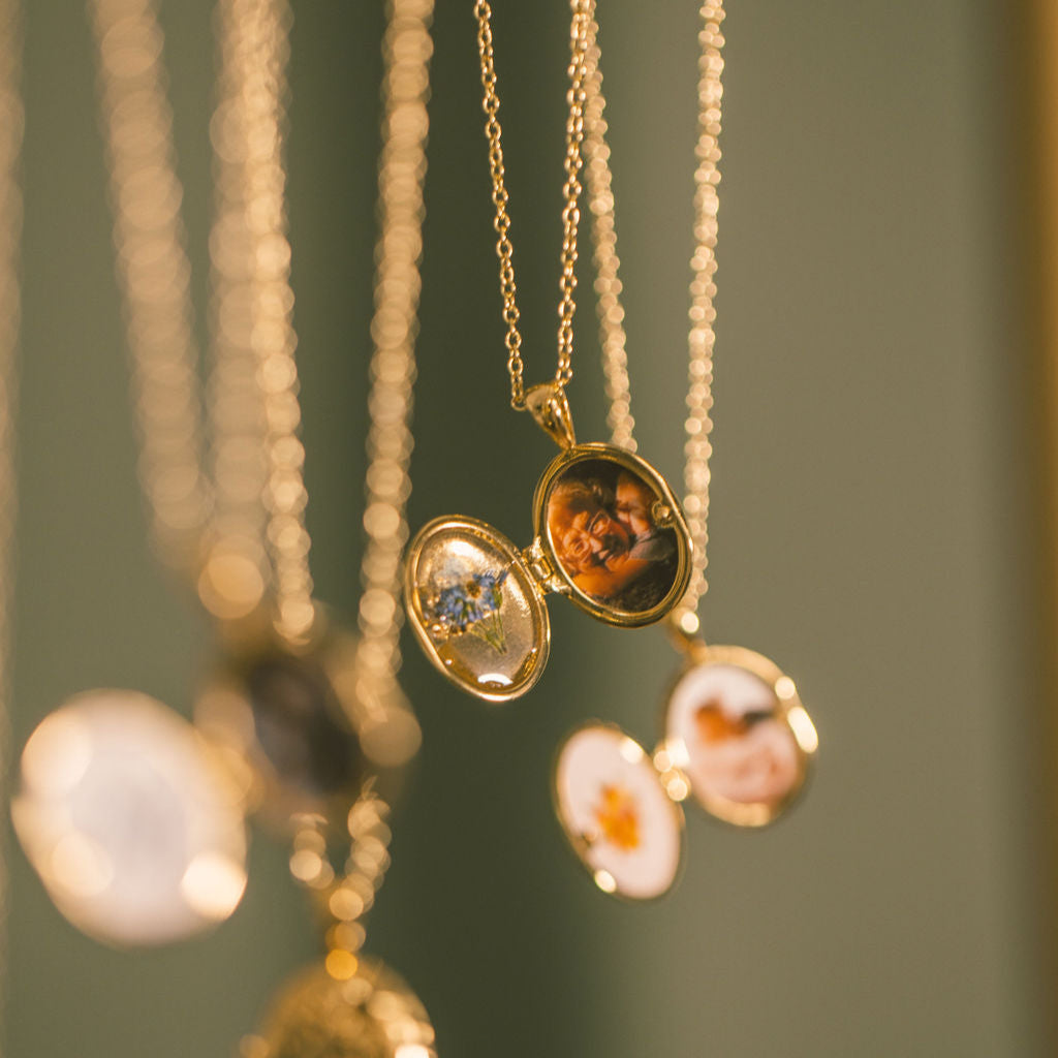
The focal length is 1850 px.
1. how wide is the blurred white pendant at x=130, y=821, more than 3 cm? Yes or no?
no
